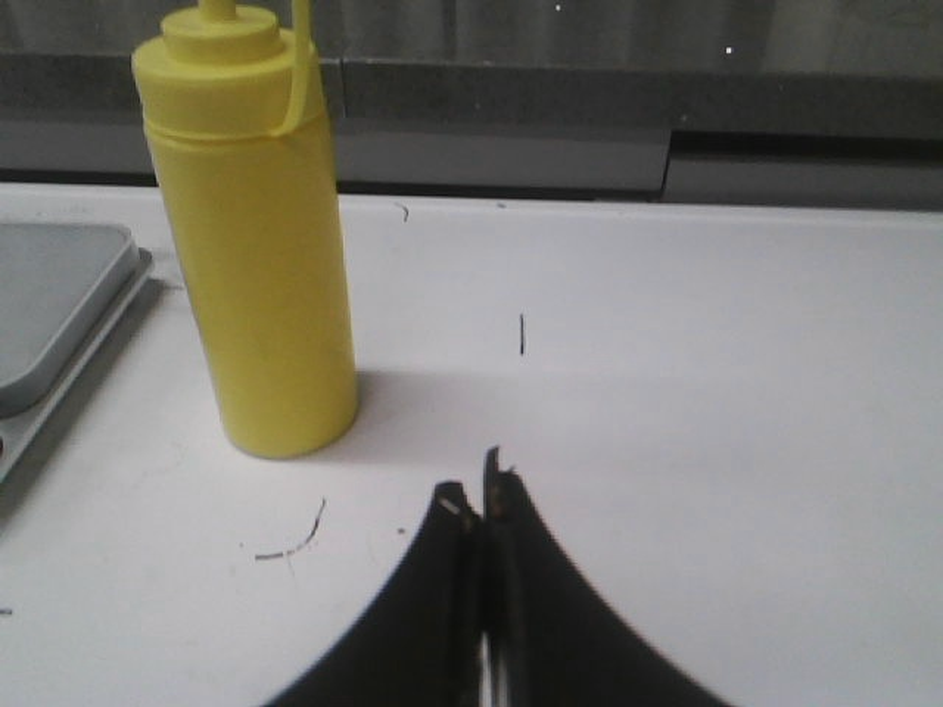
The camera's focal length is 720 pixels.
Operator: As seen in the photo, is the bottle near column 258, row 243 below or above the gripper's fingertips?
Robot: above
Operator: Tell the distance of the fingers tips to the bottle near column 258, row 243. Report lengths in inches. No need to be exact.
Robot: 7 inches
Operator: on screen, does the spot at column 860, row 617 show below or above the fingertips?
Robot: below
